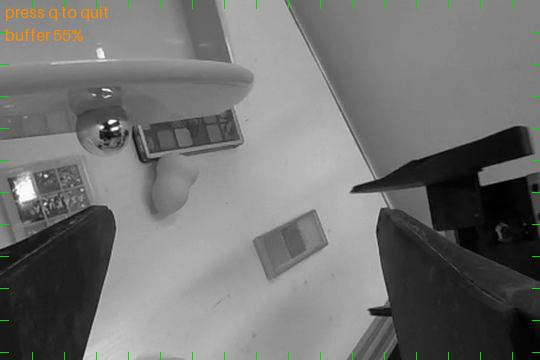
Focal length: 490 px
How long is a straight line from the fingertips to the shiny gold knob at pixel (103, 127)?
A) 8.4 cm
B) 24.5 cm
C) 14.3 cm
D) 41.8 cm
A
